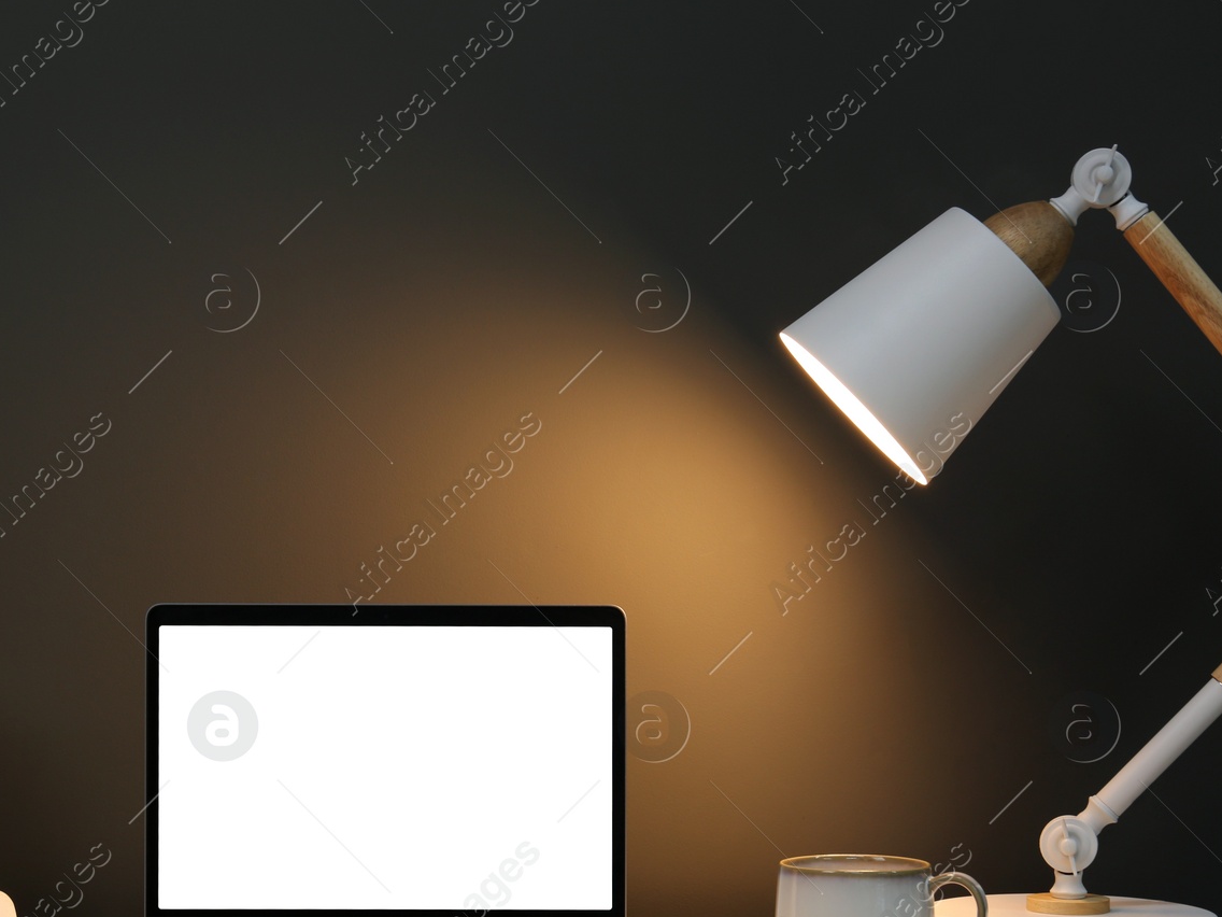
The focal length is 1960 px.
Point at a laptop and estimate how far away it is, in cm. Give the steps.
Position in the image: (386, 801)
Opposite edges: (148, 795), (624, 810)
Span in the image = √((624 − 148)² + (810 − 795)²) = 476 px
Actual span ≈ 31.1 cm
Depth = focal length × actual span ÷ span in the image = 1960 × 31.1 ÷ 476 = 128.1 cm
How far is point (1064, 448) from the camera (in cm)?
141.2
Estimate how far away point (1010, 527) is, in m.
1.412
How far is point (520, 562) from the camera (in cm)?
140.8
